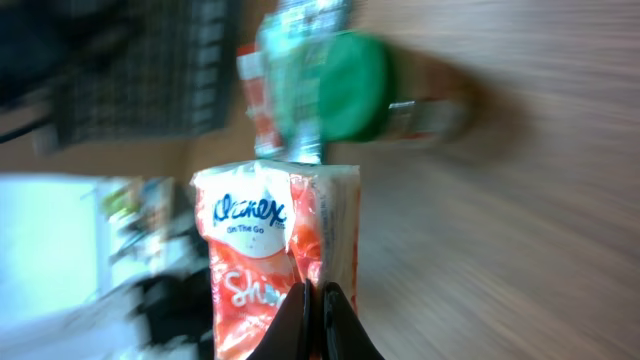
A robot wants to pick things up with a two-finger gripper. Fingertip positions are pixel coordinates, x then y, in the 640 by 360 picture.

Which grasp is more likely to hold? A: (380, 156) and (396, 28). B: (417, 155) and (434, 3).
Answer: A

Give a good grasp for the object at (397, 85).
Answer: [[361, 158], [389, 23]]

